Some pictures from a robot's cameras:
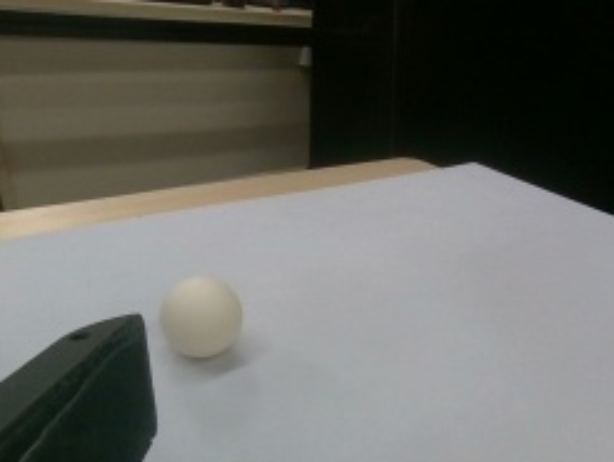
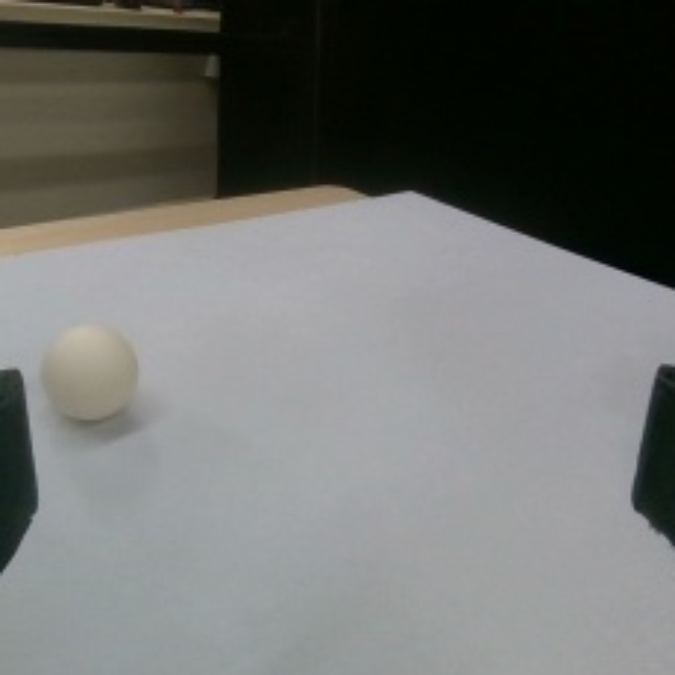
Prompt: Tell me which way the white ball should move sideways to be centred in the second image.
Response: right

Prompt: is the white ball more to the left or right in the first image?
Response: left

